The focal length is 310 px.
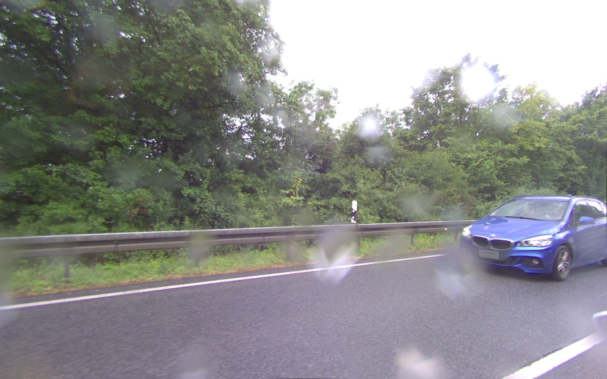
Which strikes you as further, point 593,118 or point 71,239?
point 593,118

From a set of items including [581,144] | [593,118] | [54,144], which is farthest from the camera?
[581,144]

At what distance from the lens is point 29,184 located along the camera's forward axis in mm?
7363

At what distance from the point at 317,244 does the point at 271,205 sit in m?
1.75

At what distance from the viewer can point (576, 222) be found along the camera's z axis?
6347 mm

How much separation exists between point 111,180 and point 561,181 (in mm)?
26887

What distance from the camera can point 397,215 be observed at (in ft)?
36.6

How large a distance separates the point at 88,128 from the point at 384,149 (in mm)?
10272

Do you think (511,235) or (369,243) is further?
(369,243)

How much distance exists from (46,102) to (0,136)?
2.27 meters

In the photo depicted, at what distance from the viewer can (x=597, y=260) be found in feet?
24.0

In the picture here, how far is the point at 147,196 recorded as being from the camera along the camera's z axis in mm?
6823

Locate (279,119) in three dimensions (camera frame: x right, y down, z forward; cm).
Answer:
(-90, -244, 1091)

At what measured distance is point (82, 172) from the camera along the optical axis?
7.18 metres

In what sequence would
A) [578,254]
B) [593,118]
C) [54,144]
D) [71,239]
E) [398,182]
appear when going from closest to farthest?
[71,239]
[578,254]
[54,144]
[398,182]
[593,118]

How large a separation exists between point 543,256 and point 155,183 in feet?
29.7

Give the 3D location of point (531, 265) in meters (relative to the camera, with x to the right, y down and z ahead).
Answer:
(4.66, 1.47, 6.44)

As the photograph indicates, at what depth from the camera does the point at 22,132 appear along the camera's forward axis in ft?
23.1

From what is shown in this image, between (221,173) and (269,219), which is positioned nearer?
(269,219)

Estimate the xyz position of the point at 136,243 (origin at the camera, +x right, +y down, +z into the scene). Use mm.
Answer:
(-2955, 869, 5427)

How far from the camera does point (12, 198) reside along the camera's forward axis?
8200mm

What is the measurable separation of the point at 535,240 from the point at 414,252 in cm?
260

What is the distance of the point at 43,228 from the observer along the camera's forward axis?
6.71 meters
